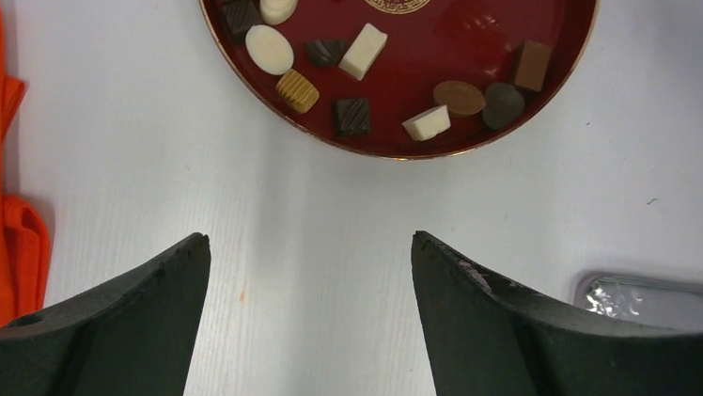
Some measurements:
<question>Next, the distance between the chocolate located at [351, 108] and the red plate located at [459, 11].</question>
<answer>about 0.12 meters</answer>
